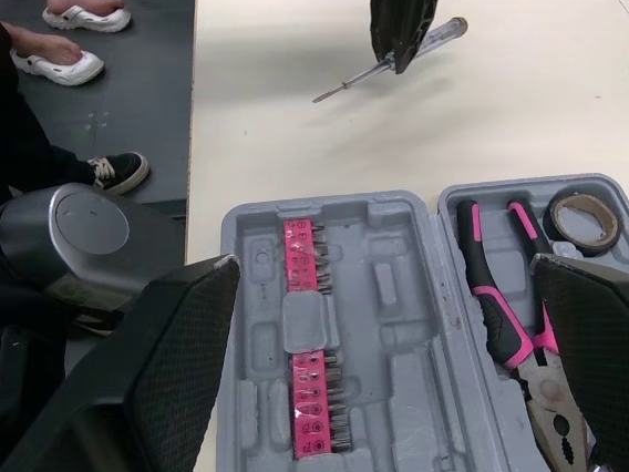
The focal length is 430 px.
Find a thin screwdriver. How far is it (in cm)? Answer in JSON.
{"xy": [454, 29], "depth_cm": 33.2}
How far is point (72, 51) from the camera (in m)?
1.336
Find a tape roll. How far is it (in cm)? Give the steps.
Pixel: (587, 203)
Endpoints: (549, 206), (617, 239)
Size in pixels = √((617 − 549)² + (239 − 206)²) = 76 px
Real size ≈ 4.3 cm
Depth = focal length × real size ÷ size in pixels = 430 × 4.3 ÷ 76 = 24.3 cm
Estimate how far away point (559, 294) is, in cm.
9.1
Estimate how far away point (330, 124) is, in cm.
31.0
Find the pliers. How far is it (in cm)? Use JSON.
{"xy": [533, 359], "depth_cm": 21.6}
